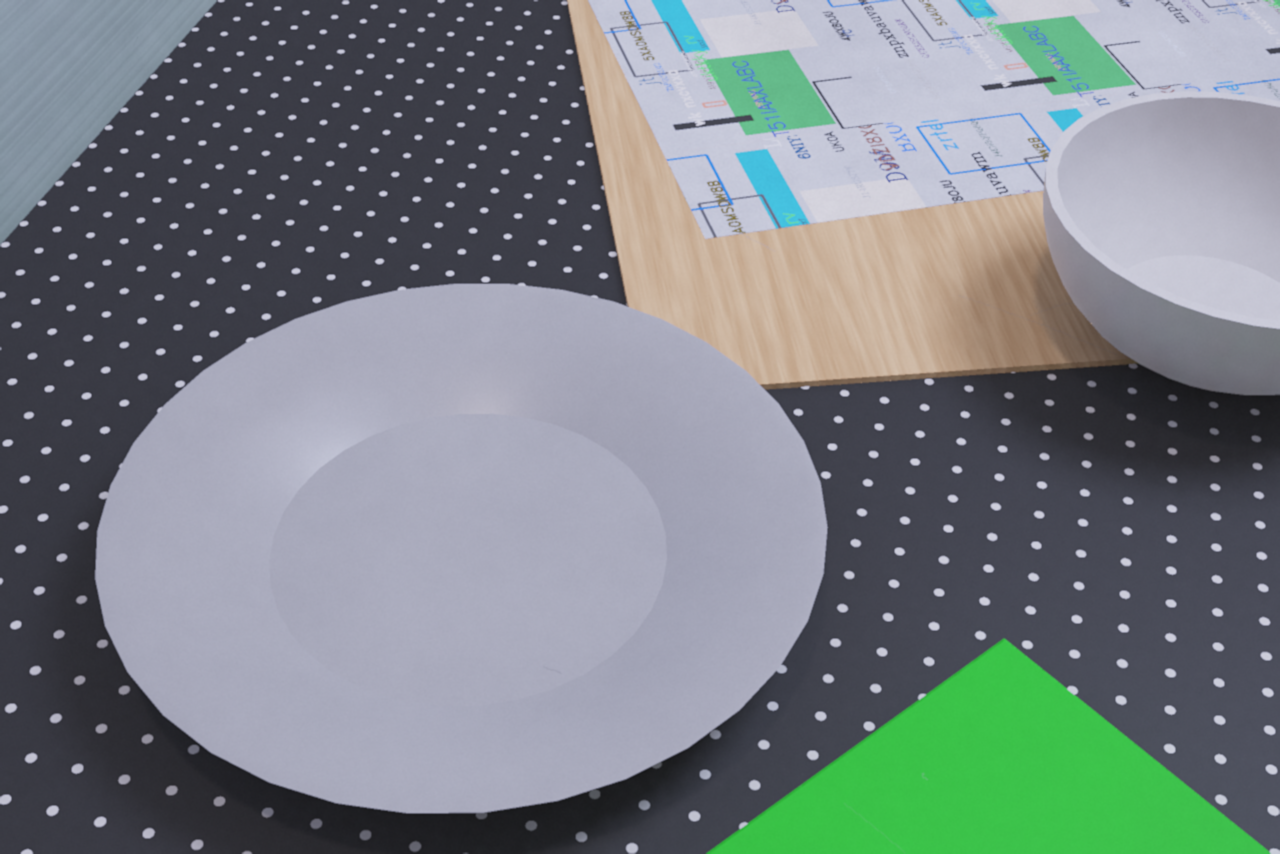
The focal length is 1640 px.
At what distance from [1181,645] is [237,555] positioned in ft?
0.693

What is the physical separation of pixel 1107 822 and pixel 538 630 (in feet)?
0.406

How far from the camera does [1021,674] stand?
332 mm

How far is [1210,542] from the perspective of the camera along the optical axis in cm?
38.9

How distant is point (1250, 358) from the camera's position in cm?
38.6

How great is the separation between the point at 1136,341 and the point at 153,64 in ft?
2.043

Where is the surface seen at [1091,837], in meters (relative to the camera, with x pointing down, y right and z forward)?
(0.076, 0.084, 0.305)

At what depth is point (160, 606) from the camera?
34.6 cm

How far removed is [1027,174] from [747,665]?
0.736 feet

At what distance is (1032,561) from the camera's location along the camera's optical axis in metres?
0.383

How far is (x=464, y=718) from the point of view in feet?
1.102

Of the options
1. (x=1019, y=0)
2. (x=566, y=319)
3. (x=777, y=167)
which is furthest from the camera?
(x=1019, y=0)

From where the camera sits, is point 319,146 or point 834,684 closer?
point 834,684

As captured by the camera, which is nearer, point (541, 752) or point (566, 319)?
point (541, 752)

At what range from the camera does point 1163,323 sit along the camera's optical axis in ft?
1.277

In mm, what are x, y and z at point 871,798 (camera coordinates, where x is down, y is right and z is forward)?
(70, 44, 310)

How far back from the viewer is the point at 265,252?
46.2 centimetres
